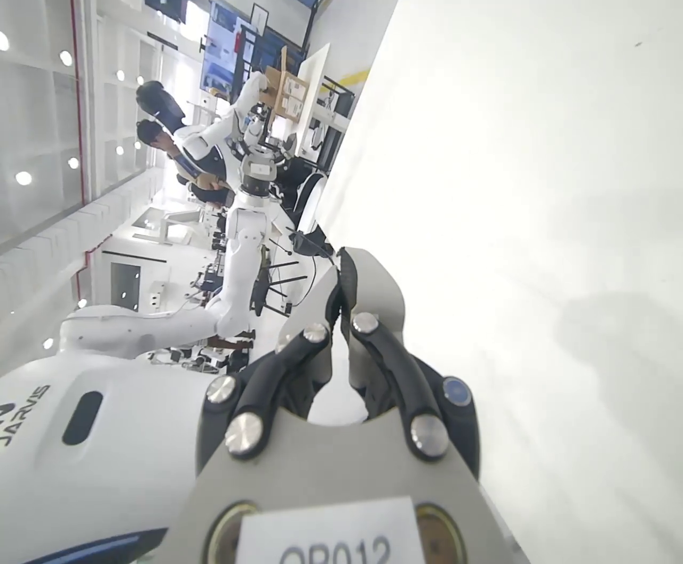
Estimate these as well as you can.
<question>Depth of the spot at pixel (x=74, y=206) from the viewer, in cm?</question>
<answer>Close to 400.3 cm.</answer>
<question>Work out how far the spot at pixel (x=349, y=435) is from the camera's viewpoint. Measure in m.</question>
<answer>It's 0.058 m away.</answer>
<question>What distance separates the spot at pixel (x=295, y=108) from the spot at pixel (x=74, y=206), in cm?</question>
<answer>Roughly 494.1 cm.</answer>
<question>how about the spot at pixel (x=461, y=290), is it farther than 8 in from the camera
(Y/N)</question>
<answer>Y.</answer>
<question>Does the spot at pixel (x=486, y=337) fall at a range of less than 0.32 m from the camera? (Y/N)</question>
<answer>Y.</answer>
